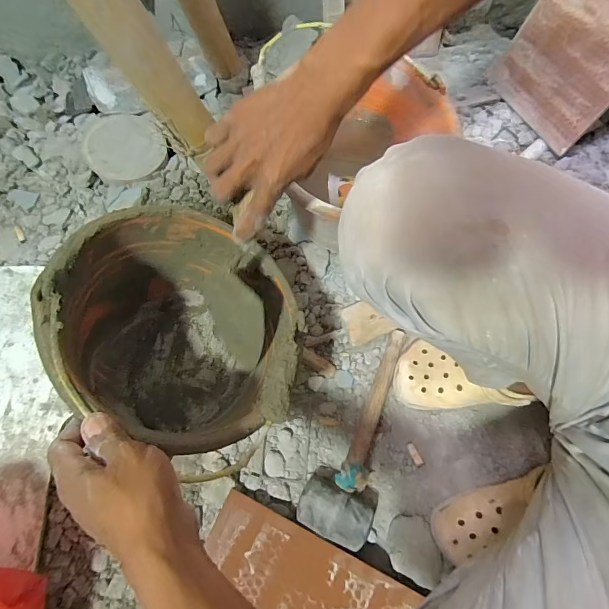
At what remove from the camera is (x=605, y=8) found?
2.027ft

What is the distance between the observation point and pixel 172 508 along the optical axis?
0.248m

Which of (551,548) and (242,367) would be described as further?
(242,367)

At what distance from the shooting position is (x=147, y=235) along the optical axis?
47.1 cm

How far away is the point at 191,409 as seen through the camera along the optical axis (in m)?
0.502

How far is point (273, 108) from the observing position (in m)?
0.328

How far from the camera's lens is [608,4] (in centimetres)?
61.2

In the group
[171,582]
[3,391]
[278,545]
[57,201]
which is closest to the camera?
[171,582]

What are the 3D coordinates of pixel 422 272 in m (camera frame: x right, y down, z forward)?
(0.063, -0.017, 0.205)

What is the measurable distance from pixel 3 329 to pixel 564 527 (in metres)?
0.725

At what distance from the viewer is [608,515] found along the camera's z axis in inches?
10.89

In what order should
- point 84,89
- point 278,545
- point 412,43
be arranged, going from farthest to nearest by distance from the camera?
point 84,89 > point 278,545 > point 412,43

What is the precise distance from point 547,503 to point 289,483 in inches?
13.76

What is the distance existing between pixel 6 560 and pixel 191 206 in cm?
57.9

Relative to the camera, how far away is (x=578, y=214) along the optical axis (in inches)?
9.29

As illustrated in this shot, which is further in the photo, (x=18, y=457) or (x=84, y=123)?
(x=84, y=123)

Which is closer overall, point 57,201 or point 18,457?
point 18,457

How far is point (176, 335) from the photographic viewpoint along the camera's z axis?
0.543m

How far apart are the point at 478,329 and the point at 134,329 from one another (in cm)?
48.7

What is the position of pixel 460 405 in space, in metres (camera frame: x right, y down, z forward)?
(0.219, 0.142, 0.542)

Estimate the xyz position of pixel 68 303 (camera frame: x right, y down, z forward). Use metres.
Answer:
(-0.255, -0.001, 0.417)

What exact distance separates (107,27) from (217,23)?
42.0cm

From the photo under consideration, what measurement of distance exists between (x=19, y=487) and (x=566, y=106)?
1.047m
